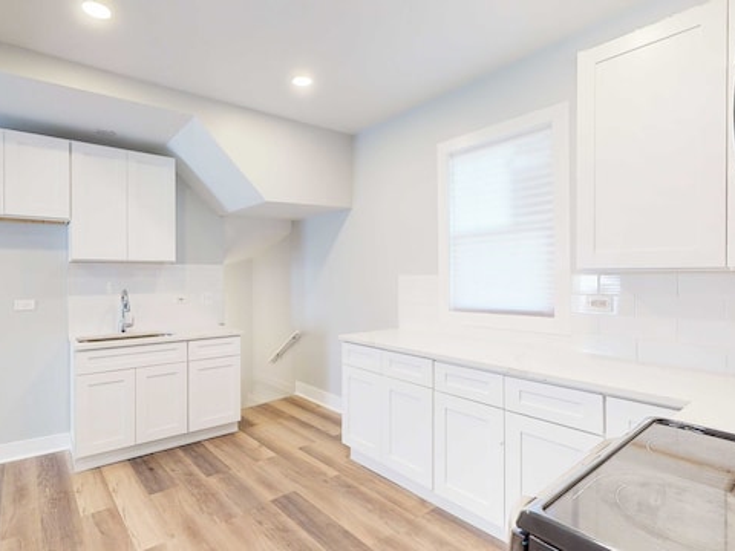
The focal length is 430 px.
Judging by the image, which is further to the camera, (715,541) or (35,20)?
(35,20)

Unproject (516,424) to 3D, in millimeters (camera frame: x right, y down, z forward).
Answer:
(686, 693, 2048)

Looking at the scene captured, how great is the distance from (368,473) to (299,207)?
7.31ft

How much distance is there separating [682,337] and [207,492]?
270cm

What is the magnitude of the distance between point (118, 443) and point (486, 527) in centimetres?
246

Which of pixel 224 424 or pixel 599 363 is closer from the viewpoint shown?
pixel 599 363

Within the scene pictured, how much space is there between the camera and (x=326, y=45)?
7.90ft

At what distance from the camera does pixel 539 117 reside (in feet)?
8.46

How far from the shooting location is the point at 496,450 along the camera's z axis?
83.9 inches

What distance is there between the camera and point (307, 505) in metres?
2.48

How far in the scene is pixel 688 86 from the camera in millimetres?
1719

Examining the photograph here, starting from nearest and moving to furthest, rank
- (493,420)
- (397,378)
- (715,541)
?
1. (715,541)
2. (493,420)
3. (397,378)

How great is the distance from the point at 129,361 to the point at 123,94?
5.97ft

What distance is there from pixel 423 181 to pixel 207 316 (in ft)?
7.53

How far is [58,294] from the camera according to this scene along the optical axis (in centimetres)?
317

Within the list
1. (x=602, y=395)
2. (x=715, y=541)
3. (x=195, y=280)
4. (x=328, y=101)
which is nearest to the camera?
(x=715, y=541)

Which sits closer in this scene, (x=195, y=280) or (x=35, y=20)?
(x=35, y=20)

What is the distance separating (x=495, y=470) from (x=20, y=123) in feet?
12.5

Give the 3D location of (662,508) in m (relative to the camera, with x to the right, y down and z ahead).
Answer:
(0.48, 0.38, 0.74)

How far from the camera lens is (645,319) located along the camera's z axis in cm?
217

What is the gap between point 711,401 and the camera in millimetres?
1481

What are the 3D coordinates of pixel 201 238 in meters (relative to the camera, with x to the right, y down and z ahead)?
(-1.55, -0.35, 3.91)

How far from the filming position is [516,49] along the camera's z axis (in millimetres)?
2548
